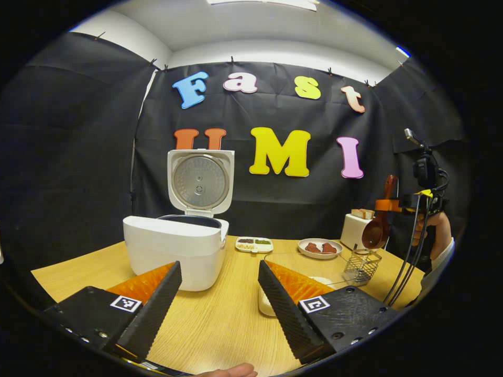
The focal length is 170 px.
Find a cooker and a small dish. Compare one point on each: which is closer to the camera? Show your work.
Cooker: at (177, 251), depth ≈ 28.6 cm
Small dish: at (254, 243), depth ≈ 65.4 cm
Compare the depths: 28.6 < 65.4
Closer to the camera: cooker
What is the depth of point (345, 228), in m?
0.59
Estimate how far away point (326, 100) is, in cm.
78.7
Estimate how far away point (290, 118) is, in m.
0.84
